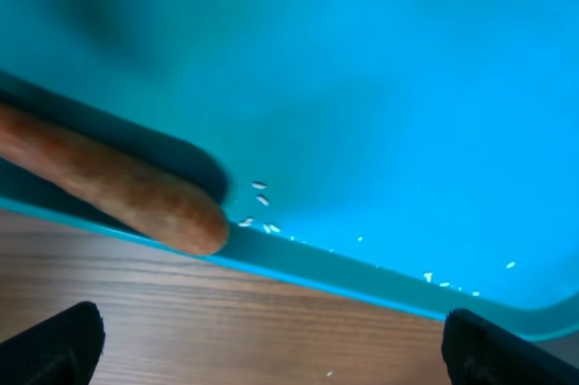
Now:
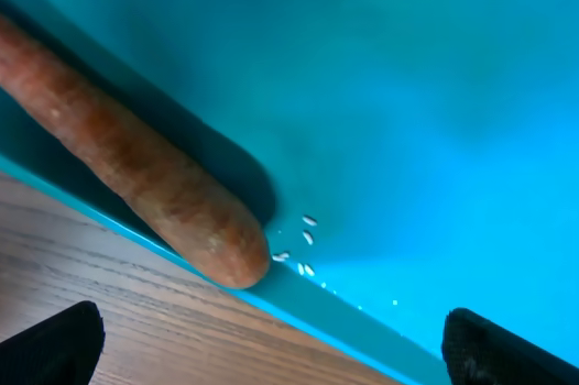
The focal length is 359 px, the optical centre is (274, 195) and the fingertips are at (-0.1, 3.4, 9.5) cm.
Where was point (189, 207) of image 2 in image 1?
[144, 196]
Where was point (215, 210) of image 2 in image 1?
[166, 194]
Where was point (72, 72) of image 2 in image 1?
[21, 114]
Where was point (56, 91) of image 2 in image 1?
[14, 133]
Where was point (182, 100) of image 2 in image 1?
[116, 112]
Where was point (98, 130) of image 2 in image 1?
[54, 154]
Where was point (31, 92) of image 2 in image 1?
out of view
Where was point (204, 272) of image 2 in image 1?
[174, 247]
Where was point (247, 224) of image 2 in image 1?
[197, 199]
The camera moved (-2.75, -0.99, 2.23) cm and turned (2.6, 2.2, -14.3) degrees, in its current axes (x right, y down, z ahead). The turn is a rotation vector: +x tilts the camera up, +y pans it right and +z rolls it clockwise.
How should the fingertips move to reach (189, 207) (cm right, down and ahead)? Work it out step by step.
Same point in image 1: (144, 196)
Lens distortion: small
With the camera's turn undone = (144, 196) rotated by (-2.6, -2.2, 14.3) degrees = (130, 178)
Shift in x = 130 - 189 = -59 px
Pixels from centre = 130 - 274 = -144 px
Depth = (focal length × move right - pixels from centre × move ahead) / shift = (359 × (-2.75) - (-144) × 2.23) / (-59) = (-987.25 - (-321.12)) / (-59) = -666.13 / (-59) = 11.3 cm
Right of the camera = (x - centre x) × depth / focal length = (189 - 274) × 11.3 / 359 = -2.7 cm
Down from the camera = (y - centre y) × depth / focal length = (207 - 195) × 11.3 / 359 = 0.4 cm
Offset = (right, down, depth) - fingertips = (-2.7, 0.4, 11.3) - (-0.1, 3.4, 9.5) = (-2.6, -3.0, 1.8) cm
Is that point where the fingertips would close? no
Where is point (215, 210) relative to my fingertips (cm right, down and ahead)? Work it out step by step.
Same point in image 1: (166, 194)
Lens distortion: small
With the camera's turn undone = (166, 194) rotated by (-2.6, -2.2, 14.3) degrees = (153, 182)
Shift in x = 153 - 215 = -62 px
Pixels from centre = 153 - 274 = -121 px
Depth = (focal length × move right - pixels from centre × move ahead) / shift = (359 × (-2.75) - (-121) × 2.23) / (-62) = (-987.25 - (-269.83)) / (-62) = -717.42 / (-62) = 11.6 cm
Right of the camera = (x - centre x) × depth / focal length = (215 - 274) × 11.6 / 359 = -1.9 cm
Down from the camera = (y - centre y) × depth / focal length = (210 - 195) × 11.6 / 359 = 0.5 cm
Offset = (right, down, depth) - fingertips = (-1.9, 0.5, 11.6) - (-0.1, 3.4, 9.5) = (-1.8, -2.9, 2.1) cm
Is that point where the fingertips would close? no
